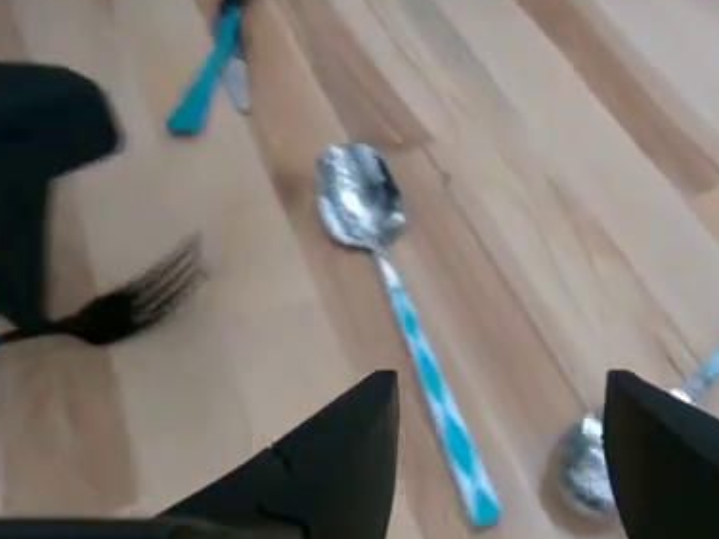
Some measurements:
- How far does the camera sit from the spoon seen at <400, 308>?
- 10.2 in.
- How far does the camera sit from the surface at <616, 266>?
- 10.3 in.
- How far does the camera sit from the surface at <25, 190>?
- 7.3 in.
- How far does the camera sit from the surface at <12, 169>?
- 7.1 in.
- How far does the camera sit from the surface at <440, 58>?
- 13.7 in.
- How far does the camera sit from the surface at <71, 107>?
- 7.4 in.
